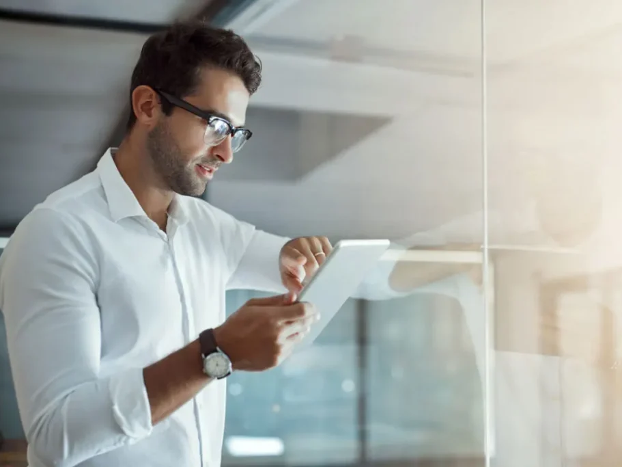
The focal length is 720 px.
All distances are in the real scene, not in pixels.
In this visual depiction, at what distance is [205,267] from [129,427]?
0.51m

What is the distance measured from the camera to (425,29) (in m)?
1.92

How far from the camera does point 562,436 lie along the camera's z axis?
2047 mm

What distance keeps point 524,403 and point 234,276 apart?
3.06 feet

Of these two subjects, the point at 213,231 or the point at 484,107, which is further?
the point at 484,107

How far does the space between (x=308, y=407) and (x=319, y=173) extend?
1.86 ft

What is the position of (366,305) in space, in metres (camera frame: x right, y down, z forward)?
(0.14, 0.18, 1.80)

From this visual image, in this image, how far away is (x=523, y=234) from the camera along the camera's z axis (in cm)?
203

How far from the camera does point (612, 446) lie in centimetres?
206

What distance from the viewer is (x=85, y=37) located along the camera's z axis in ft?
5.13

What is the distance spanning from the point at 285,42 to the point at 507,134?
27.5 inches

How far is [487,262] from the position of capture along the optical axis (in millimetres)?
1980

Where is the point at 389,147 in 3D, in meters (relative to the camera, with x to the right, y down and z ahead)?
(0.20, -0.22, 1.86)

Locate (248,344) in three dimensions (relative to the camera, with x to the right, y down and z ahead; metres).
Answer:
(-0.10, 0.18, 1.14)

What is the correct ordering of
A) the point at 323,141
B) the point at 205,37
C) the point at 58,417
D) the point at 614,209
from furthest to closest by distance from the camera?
the point at 614,209, the point at 323,141, the point at 205,37, the point at 58,417

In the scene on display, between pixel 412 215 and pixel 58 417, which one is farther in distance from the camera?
pixel 412 215

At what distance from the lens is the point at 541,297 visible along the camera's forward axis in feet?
6.70

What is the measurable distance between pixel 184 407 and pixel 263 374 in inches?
12.8

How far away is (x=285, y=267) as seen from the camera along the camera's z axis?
5.03 ft

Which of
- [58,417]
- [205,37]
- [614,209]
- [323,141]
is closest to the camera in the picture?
[58,417]

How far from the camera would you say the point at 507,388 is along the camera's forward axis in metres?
2.01

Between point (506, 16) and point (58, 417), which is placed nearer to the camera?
point (58, 417)

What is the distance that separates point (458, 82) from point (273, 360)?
3.70 feet
